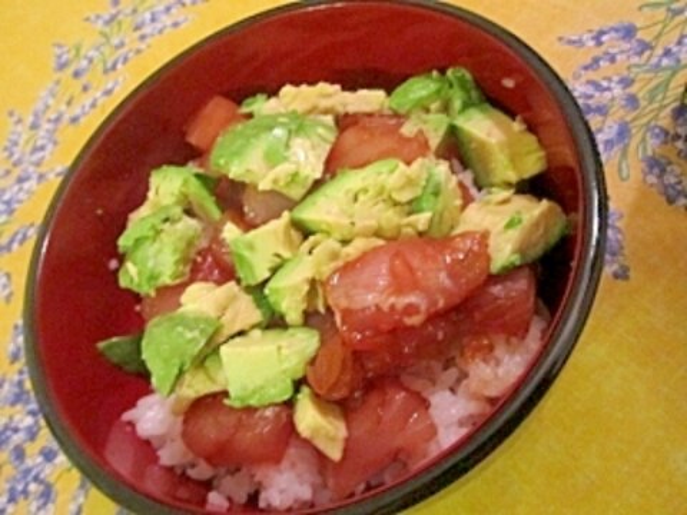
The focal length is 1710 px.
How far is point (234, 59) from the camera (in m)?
0.473
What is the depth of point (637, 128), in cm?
45.4
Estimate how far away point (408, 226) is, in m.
0.418
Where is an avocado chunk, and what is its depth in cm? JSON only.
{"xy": [367, 202], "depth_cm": 42.2}
